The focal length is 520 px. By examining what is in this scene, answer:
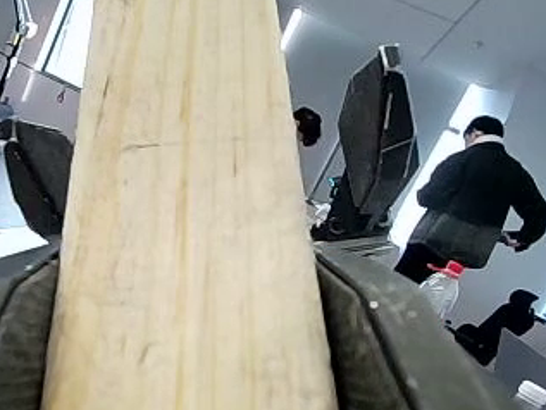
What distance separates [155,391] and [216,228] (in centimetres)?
2.8

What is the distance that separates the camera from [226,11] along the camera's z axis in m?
0.112

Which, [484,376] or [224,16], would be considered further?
[224,16]

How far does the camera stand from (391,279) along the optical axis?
0.075 metres

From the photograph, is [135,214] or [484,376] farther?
[135,214]

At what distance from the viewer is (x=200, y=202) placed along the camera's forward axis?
0.087m

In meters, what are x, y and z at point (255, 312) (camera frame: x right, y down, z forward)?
(-0.003, 0.016, 0.076)

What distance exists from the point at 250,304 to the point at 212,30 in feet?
0.201

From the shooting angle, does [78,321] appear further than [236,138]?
No

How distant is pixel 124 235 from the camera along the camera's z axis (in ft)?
0.270

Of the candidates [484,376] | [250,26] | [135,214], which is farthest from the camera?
[250,26]

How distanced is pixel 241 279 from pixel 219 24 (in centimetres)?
5.8

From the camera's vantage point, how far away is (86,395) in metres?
0.067

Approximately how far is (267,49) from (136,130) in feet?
0.105

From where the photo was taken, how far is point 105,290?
76 millimetres

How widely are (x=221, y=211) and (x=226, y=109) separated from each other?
0.023 m

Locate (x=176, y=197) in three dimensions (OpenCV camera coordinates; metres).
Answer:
(-0.016, -0.001, 0.087)

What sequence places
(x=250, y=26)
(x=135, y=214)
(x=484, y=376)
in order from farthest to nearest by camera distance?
(x=250, y=26)
(x=135, y=214)
(x=484, y=376)

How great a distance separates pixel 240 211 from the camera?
0.086 m

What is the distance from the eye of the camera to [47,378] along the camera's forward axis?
69mm

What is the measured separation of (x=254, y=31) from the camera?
0.360 ft

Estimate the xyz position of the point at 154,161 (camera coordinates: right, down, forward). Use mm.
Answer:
(-21, -8, 91)
